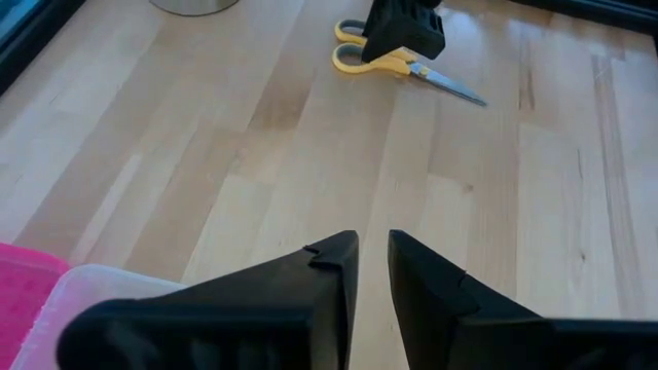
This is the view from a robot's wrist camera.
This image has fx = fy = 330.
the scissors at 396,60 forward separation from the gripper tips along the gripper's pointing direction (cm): 31.7
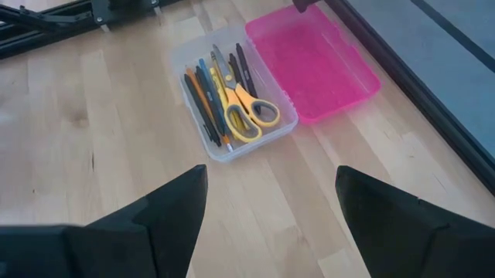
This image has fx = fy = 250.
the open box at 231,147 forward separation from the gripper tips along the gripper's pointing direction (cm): 24.1
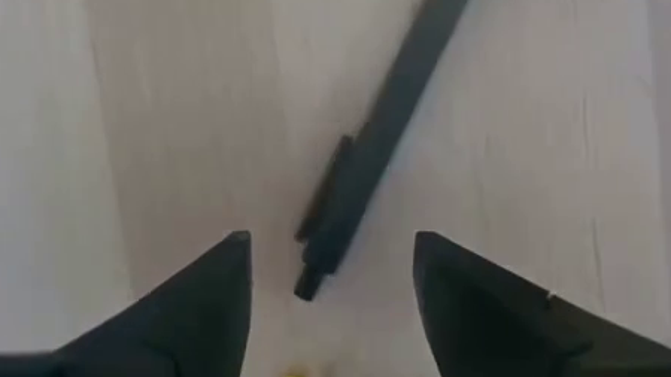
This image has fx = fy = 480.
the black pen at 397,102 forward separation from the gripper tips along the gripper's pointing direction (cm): 2.5
